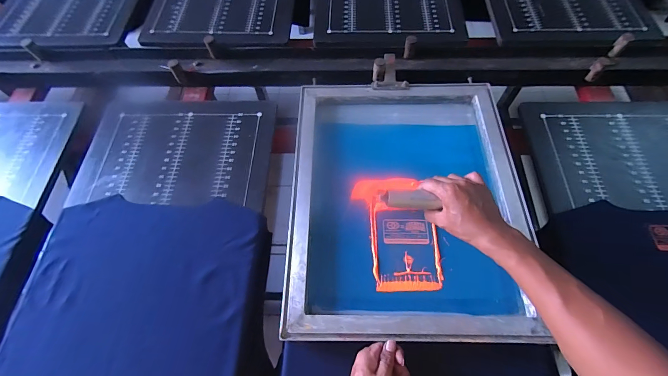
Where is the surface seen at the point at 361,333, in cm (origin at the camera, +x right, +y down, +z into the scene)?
(4.0, 21.4, 46.1)

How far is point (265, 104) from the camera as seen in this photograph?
2.320 ft

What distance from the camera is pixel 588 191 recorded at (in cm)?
58.8

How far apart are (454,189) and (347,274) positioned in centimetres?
22.8

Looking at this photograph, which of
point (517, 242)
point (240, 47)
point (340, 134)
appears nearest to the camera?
point (517, 242)

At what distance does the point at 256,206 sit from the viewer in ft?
2.002

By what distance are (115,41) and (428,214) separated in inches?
35.97

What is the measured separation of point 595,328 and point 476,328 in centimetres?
17.1

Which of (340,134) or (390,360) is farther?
(340,134)

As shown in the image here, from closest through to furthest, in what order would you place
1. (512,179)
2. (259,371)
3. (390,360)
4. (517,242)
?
(517,242) < (390,360) < (259,371) < (512,179)

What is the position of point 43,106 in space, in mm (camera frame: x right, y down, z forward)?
(-676, -189, 727)

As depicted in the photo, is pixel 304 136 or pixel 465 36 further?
pixel 465 36

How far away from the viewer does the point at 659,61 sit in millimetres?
678

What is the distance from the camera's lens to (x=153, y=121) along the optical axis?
2.300 ft

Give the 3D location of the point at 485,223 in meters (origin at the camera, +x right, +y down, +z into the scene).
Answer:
(0.194, 0.045, 0.399)

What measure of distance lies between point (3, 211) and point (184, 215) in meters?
0.340

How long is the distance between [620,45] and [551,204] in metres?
0.431

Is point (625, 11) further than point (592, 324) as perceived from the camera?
Yes

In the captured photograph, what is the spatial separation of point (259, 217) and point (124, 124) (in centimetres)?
38.8

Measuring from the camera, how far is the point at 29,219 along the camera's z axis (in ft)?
1.960

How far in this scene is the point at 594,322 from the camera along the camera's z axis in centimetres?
31.5

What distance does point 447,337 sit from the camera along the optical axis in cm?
46.3

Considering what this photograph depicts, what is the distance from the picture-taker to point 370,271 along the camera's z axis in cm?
53.3
